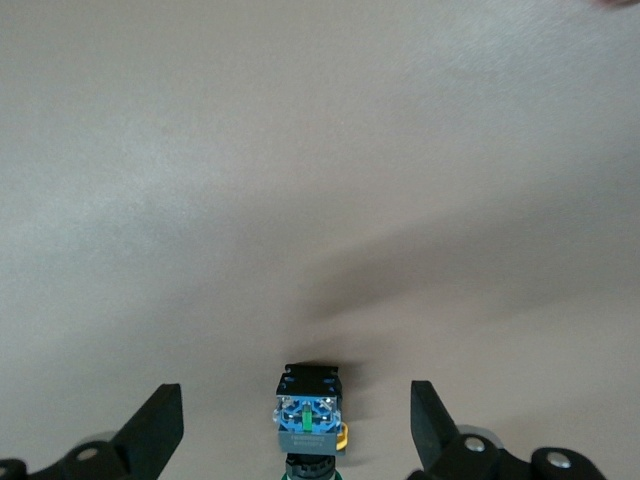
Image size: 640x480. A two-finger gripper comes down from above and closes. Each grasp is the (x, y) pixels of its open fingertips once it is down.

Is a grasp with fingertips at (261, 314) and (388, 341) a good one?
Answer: No

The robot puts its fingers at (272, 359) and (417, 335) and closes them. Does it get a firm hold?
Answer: No

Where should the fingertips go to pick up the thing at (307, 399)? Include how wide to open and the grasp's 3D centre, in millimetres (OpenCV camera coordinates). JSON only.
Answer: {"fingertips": [[261, 398], [367, 415]], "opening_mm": 64, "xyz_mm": [-5, 96, 229]}

